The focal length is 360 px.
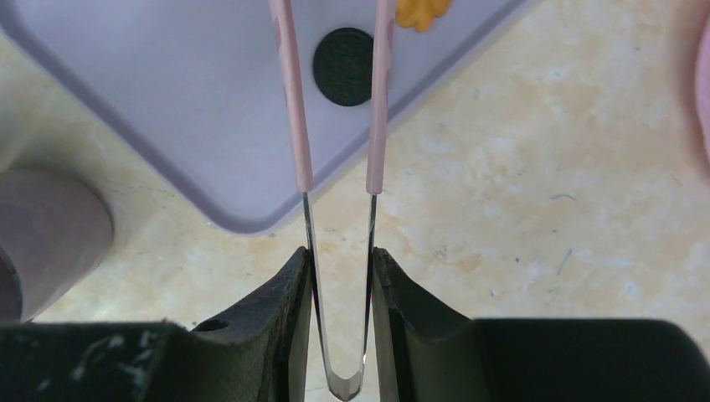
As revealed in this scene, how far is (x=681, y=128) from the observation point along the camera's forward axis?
25.8 centimetres

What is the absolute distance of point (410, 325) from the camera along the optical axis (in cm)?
7.0

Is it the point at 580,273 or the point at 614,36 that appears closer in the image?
the point at 614,36

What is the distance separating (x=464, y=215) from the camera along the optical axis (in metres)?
0.27

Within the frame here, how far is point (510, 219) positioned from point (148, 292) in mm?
284

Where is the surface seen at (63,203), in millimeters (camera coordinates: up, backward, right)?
(0, -220, -180)

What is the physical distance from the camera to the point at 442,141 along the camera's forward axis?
0.25m

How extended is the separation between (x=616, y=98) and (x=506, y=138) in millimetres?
80

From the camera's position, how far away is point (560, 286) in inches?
11.58

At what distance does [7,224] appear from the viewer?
0.597 feet

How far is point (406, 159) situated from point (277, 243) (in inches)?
4.46

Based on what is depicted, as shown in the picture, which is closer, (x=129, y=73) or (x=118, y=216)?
(x=129, y=73)

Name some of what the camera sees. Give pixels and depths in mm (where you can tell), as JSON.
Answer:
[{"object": "orange star cookie", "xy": [419, 12]}, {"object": "black round", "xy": [343, 54], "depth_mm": 219}, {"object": "lilac tray", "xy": [167, 84], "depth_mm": 232}]

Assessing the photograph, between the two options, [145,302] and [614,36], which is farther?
[145,302]

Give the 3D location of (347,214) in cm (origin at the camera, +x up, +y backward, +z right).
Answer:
(-0.8, -26.7, -0.6)

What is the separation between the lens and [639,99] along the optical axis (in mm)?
251

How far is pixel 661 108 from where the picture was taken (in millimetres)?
254

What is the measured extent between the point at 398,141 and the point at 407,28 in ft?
0.23
